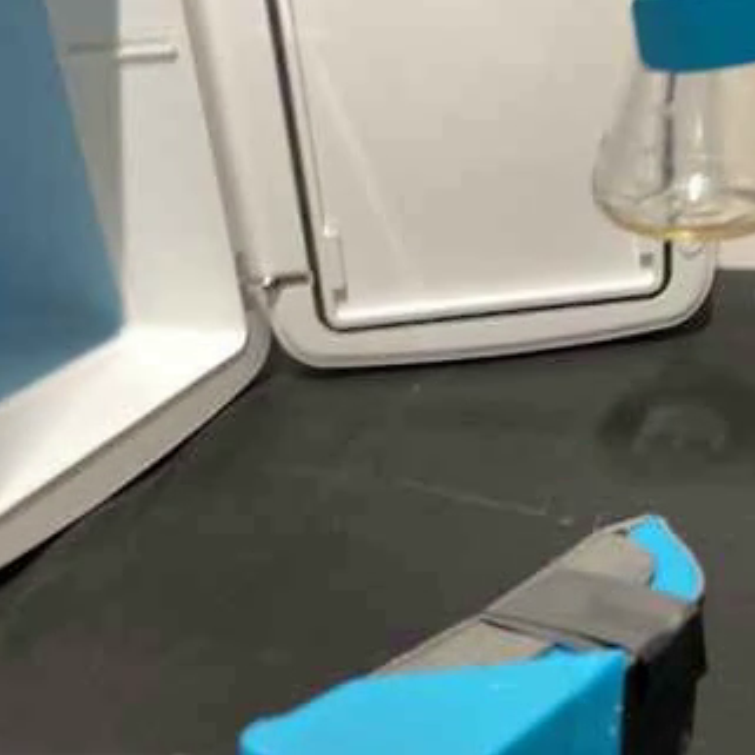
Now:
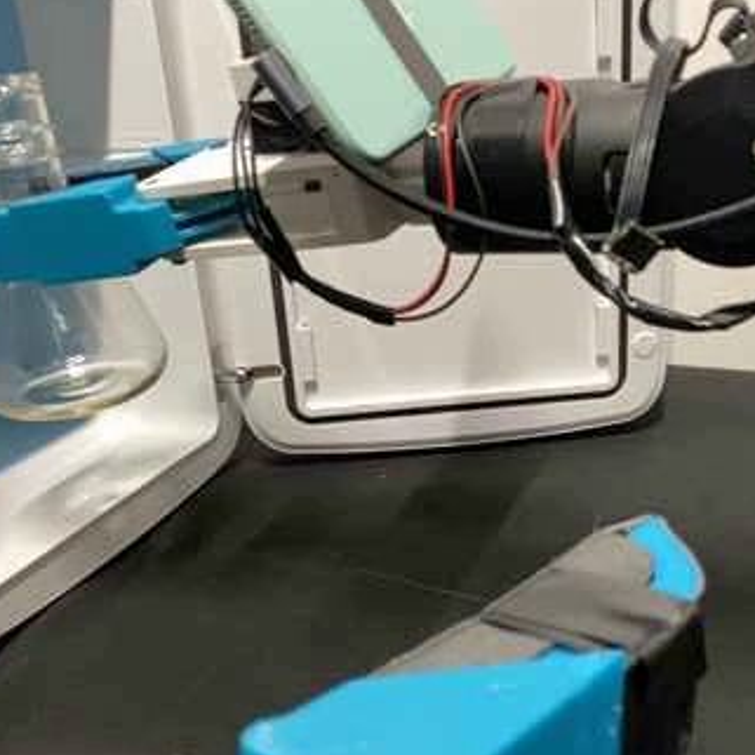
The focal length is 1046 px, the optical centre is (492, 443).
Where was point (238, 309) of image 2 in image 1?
[262, 213]
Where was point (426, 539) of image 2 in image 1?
[463, 451]
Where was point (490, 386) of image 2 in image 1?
[528, 291]
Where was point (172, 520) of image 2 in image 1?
[201, 436]
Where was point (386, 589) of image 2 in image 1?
[423, 502]
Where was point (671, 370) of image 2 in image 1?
[718, 271]
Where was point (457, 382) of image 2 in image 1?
[493, 287]
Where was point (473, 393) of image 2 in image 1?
[511, 299]
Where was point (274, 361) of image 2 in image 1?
[301, 268]
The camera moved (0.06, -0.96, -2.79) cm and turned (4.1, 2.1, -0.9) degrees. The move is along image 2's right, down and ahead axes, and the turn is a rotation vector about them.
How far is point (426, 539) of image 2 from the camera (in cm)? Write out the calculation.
Match in image 1: (463, 451)
Lens distortion: small
With the camera's turn undone = (463, 451) rotated by (-4.1, -2.1, 0.9) degrees = (424, 525)
Parallax in y = 525 - 539 = -14 px
Pixels from centre = 525 - 443 = 82 px
Depth = (focal length * move down - pixels from centre * move ahead) / parallax = (1046 * (-0.96) - 82 * (-2.79)) / (-14) = (-1004.16 - (-228.78)) / (-14) = -775.38 / (-14) = 55.4 cm
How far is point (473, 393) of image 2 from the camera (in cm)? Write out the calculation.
Match in image 1: (511, 299)
Lens distortion: small
With the camera's turn undone = (511, 299) rotated by (-4.1, -2.1, 0.9) degrees = (474, 375)
Parallax in y = 375 - 393 = -18 px
Pixels from centre = 375 - 443 = -68 px
Depth = (focal length * move down - pixels from centre * move ahead) / parallax = (1046 * (-0.96) - (-68) * (-2.79)) / (-18) = (-1004.16 - 189.72) / (-18) = -1193.88 / (-18) = 66.3 cm
